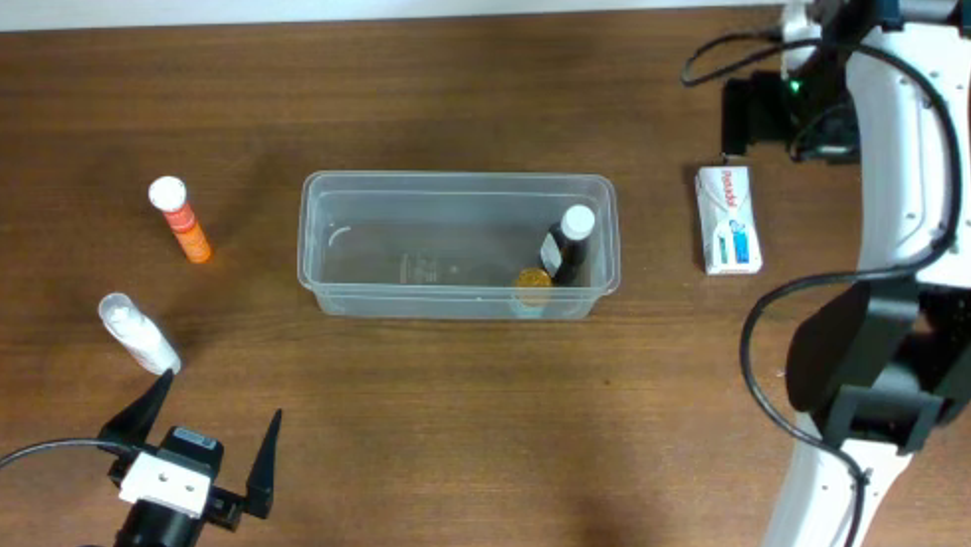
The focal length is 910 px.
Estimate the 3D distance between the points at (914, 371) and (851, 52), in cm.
22.1
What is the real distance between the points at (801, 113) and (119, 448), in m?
0.607
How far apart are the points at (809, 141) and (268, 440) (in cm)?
51.6
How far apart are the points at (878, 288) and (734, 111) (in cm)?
31.7
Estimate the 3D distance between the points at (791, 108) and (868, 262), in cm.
23.3
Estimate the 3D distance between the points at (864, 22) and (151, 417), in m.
0.609
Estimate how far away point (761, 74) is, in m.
0.784
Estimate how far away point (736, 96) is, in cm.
80.1
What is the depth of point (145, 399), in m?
0.726
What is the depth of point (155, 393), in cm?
73.3
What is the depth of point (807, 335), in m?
0.600
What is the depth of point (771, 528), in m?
0.670
